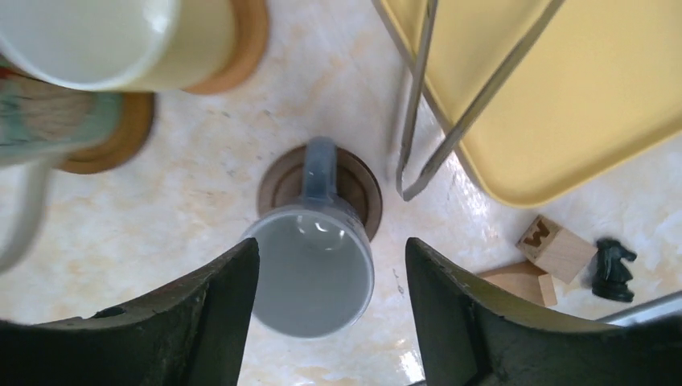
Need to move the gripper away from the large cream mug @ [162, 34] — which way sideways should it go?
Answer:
right
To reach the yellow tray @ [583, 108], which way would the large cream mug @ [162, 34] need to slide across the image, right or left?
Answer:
right
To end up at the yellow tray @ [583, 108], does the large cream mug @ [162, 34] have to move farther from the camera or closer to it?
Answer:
farther
